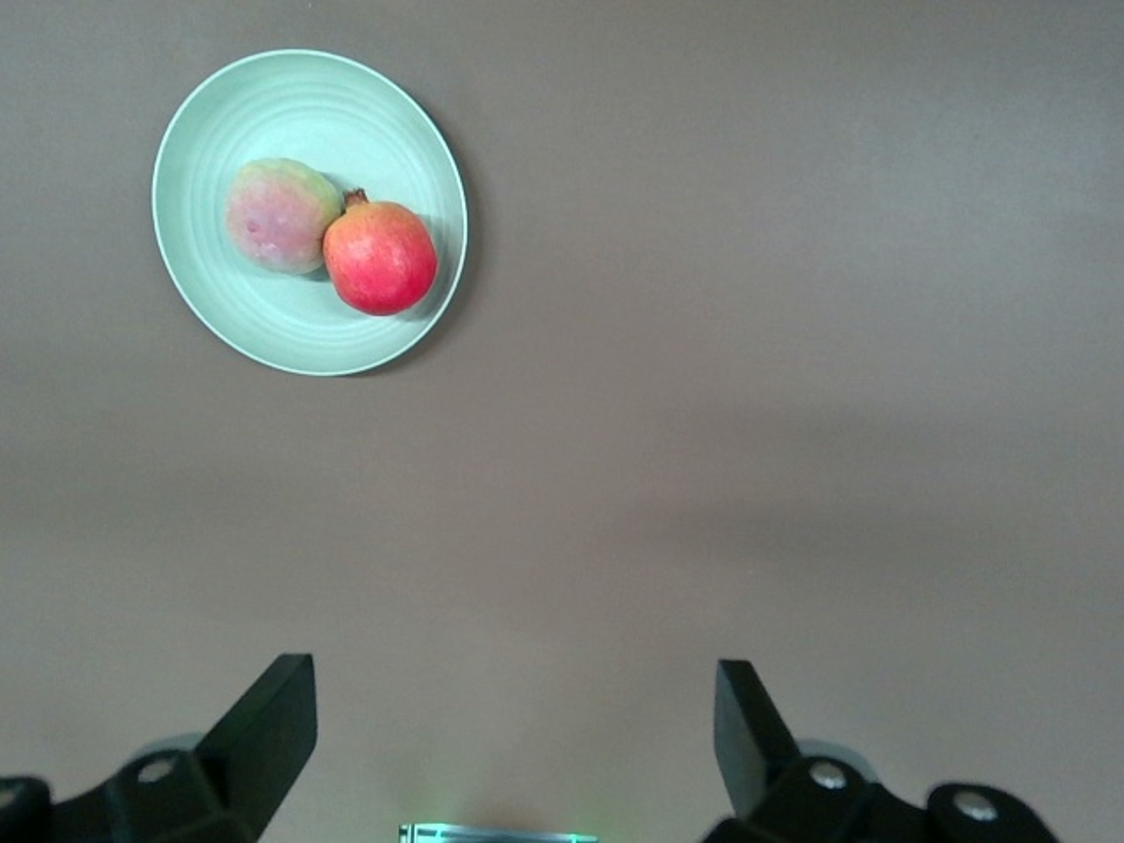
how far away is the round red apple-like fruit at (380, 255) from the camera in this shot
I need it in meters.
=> The depth is 0.452 meters.
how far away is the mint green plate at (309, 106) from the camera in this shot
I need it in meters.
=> The depth is 0.489 meters.
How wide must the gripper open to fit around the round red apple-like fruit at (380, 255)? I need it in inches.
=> My estimate is 3.0 inches.
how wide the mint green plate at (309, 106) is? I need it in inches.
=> Around 8.9 inches, I'd say.
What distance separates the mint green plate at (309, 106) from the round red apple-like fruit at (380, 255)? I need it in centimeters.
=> My estimate is 13.9 centimeters.
